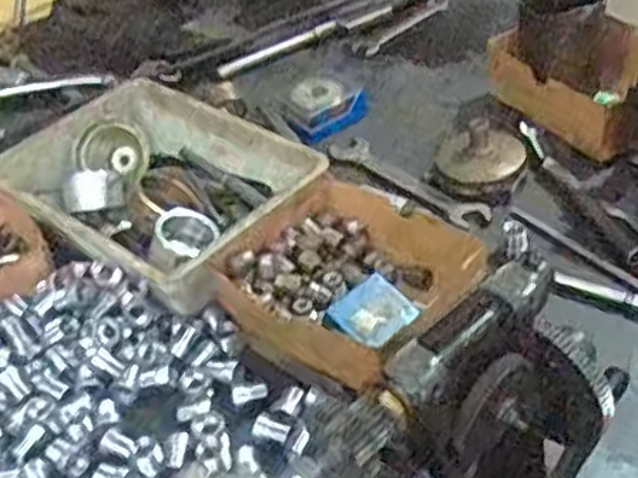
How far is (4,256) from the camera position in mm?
692

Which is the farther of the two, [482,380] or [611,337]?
[611,337]

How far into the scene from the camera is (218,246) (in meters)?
0.619

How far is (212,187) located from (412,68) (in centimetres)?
30.2

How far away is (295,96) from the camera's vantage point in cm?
83.8

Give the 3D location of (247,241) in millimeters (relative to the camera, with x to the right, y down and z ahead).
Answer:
(-53, 2, 627)

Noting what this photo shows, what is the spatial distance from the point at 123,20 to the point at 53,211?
46.3cm

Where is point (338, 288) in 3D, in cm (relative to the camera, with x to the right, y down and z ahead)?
(1.4, 3.6, 62.9)

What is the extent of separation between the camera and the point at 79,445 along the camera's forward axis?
54.8 centimetres

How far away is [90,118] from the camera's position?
29.79 inches

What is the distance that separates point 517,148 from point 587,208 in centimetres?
8.0

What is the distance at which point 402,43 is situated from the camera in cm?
95.0

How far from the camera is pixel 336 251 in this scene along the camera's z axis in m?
0.648

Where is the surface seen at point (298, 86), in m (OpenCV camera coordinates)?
(-0.020, -0.152, 0.845)

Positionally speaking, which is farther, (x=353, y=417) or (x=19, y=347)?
(x=19, y=347)

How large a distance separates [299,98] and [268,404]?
1.237ft

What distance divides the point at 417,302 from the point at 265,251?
11.9 centimetres

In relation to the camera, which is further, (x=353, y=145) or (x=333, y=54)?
(x=333, y=54)

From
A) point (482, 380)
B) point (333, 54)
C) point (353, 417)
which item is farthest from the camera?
point (333, 54)

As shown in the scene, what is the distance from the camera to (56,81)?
92.6 centimetres

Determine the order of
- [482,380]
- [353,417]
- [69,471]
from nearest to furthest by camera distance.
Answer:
[353,417], [482,380], [69,471]

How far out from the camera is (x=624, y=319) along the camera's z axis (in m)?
0.590

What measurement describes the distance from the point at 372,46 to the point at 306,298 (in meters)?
0.418
